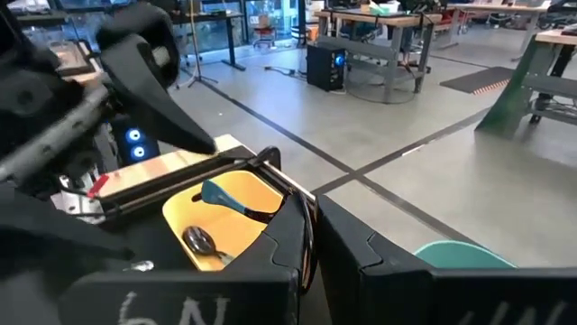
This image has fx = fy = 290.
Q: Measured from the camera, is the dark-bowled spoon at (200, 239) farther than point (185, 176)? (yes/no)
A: no
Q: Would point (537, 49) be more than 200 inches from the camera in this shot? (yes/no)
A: no
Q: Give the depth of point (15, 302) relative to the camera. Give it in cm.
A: about 37.1 centimetres
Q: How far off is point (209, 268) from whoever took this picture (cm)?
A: about 40.6 centimetres
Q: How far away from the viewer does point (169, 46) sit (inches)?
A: about 7.8 inches
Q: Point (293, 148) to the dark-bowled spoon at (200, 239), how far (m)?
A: about 1.979 metres
